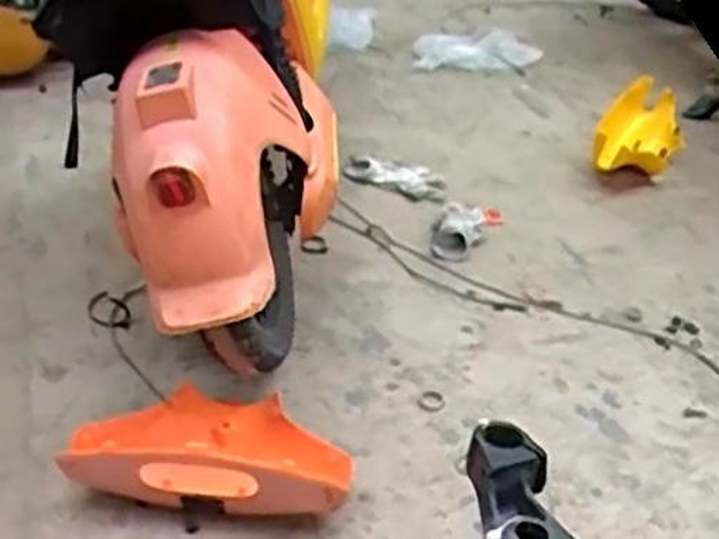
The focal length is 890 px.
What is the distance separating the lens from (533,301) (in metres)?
1.269

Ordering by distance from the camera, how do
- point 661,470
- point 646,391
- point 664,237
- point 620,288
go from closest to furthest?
point 661,470 < point 646,391 < point 620,288 < point 664,237

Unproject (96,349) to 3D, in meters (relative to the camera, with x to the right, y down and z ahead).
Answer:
(-0.312, 0.095, 1.063)

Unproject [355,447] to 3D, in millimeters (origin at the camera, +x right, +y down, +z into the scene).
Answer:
(-5, 202, 1008)

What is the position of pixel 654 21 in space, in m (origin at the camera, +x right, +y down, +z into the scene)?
(0.773, -0.649, 2.326)

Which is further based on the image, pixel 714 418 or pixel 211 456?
pixel 714 418

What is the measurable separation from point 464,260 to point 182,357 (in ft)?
1.531

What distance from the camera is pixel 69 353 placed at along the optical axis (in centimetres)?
105.0

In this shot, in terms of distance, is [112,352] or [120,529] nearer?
[120,529]

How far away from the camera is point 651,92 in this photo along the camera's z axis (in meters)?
1.731

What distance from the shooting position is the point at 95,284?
3.635 feet

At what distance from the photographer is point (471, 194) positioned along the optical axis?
1508 millimetres

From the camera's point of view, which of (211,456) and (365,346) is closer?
(211,456)

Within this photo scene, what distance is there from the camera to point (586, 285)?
1.306 m

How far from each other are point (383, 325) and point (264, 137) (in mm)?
333

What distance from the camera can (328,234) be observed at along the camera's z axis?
132.7cm

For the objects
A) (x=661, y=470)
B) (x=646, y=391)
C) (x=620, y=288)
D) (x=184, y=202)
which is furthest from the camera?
(x=620, y=288)

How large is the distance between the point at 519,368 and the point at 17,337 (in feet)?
2.006

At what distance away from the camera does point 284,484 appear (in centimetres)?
86.9

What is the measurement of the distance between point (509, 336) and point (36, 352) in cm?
60.1

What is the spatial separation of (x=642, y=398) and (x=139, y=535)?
62.7cm

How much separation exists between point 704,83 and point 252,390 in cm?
145.9

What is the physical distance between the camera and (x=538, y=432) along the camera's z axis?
106.1 centimetres
